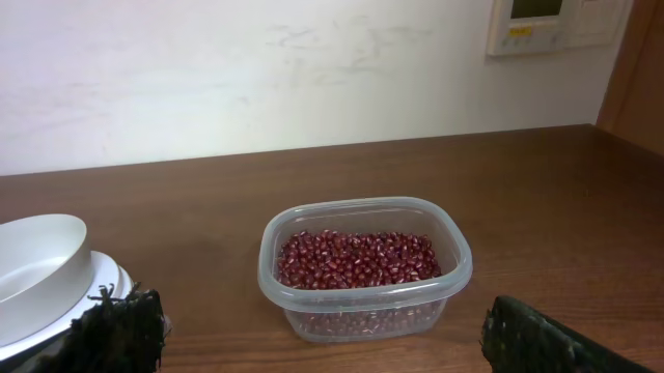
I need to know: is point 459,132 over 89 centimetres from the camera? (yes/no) No.
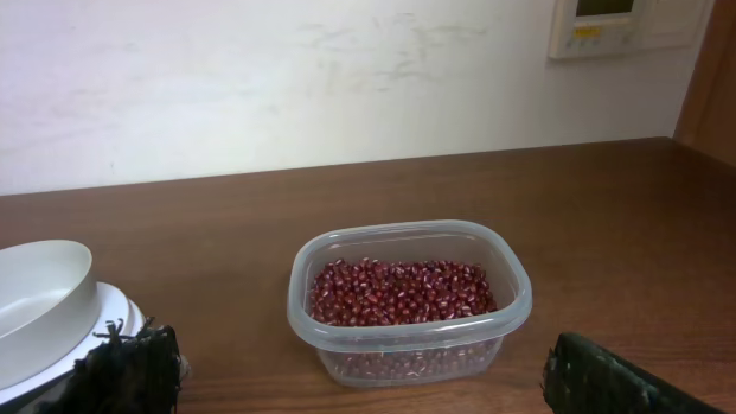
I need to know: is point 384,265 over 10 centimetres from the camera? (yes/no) Yes.
